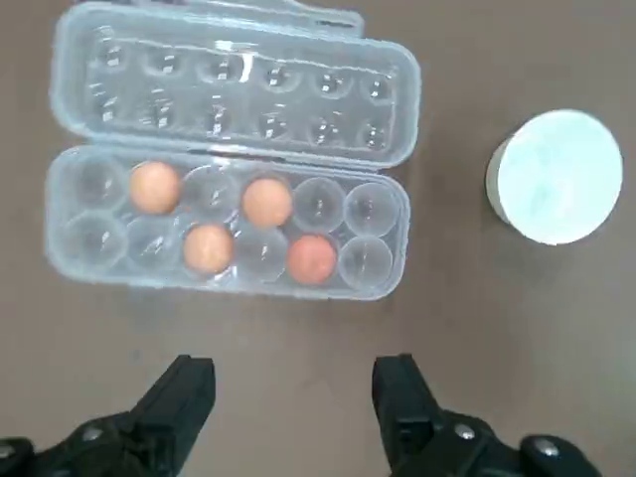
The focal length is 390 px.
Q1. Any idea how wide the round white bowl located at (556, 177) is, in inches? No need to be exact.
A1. 5 inches

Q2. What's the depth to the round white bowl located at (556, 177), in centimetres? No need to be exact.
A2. 34 centimetres

